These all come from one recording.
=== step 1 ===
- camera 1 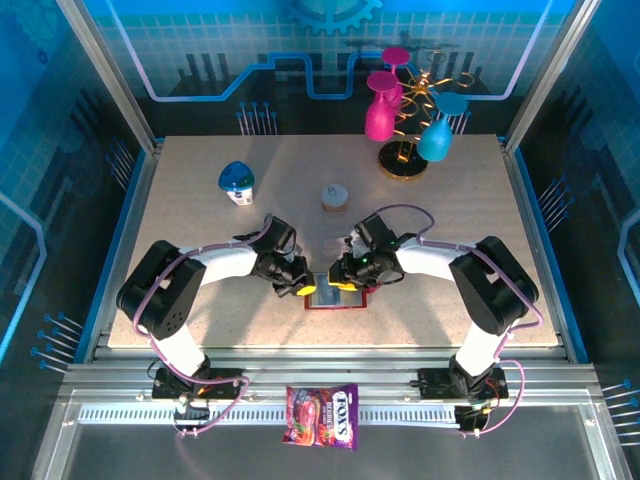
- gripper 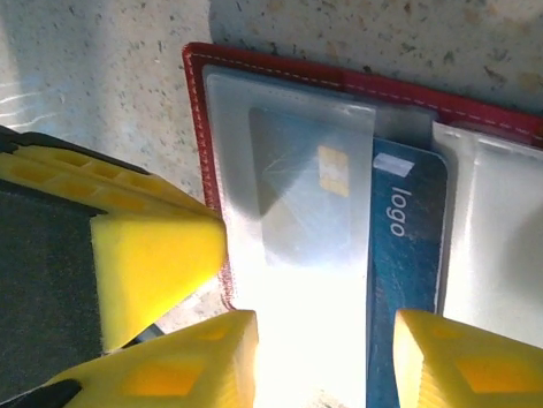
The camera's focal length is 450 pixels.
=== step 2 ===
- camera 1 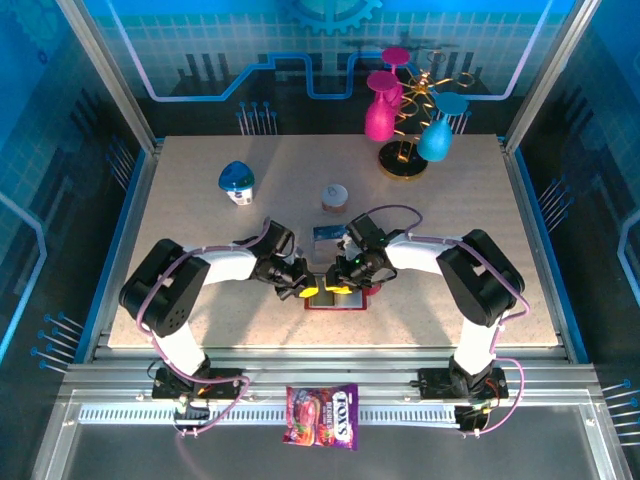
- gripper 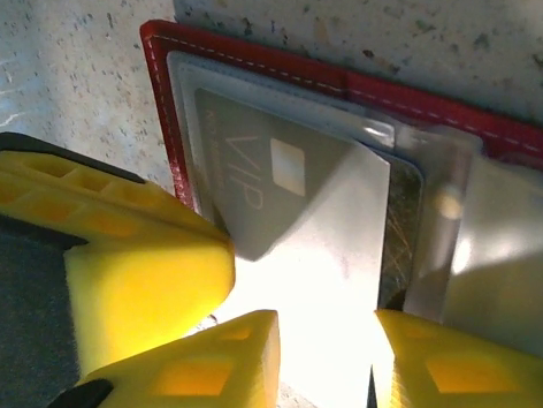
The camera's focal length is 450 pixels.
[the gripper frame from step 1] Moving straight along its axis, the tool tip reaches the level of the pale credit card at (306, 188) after 2.9 centimetres.
